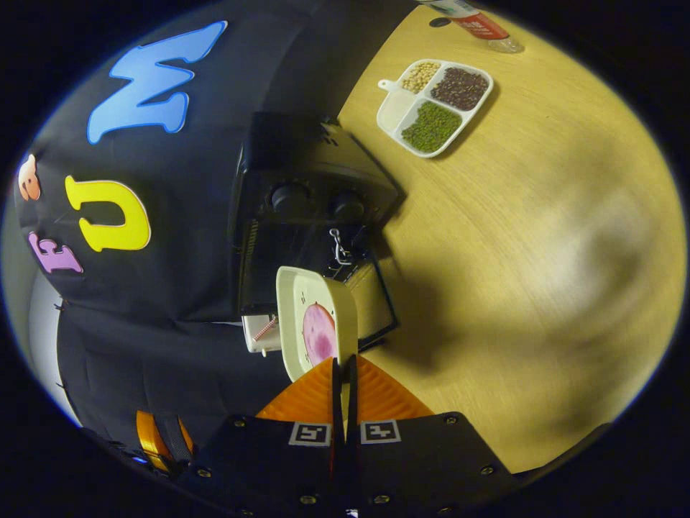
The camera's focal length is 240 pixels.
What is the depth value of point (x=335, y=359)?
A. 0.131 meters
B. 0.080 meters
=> A.
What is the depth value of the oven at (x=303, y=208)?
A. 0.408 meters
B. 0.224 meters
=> B.
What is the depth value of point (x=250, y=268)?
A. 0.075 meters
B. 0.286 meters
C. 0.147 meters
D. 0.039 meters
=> B.
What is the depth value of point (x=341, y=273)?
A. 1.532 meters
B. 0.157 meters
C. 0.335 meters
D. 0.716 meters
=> C.
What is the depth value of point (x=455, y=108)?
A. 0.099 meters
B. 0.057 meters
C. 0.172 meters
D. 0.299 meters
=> C.
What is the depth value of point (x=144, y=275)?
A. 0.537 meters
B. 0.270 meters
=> A.
